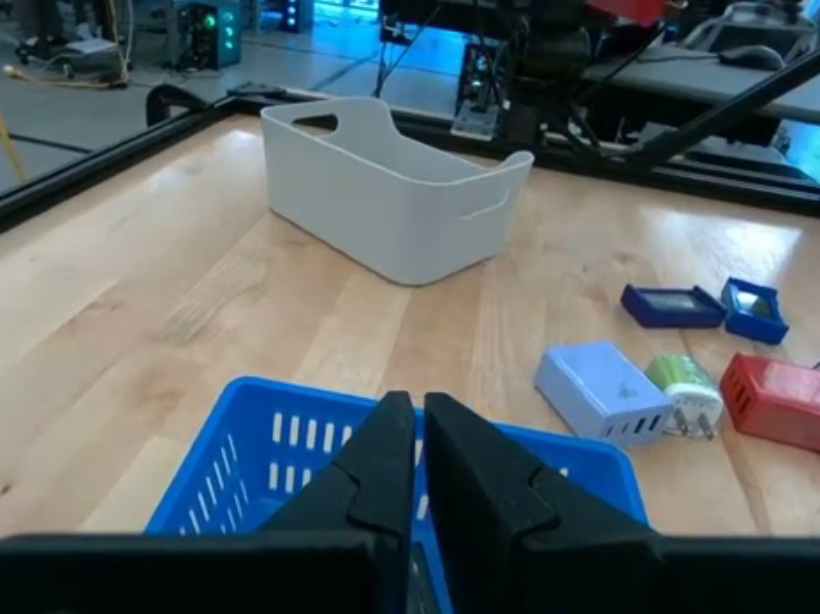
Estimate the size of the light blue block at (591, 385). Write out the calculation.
Real size ≈ 6.9 cm
Opposite edges: (552, 346), (647, 441)
Size in the image = √((647 - 552)² + (441 - 346)²) = 134 px
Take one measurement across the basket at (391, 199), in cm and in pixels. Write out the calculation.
Real size ≈ 21.0 cm
Opposite edges: (264, 148), (505, 232)
Size in the image = √((505 - 264)² + (232 - 148)²) = 255 px
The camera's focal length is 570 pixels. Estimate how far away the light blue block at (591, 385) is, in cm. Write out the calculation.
Depth = focal length × real size / size in the image = 570 × 6.9 / 134 = 29.4 cm
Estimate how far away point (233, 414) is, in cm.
22.2
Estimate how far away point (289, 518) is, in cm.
6.1
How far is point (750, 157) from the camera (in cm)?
85.0
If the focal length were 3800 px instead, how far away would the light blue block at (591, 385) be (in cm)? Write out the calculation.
Depth = focal length × real size / size in the image = 3800 × 6.9 / 134 = 195.7 cm
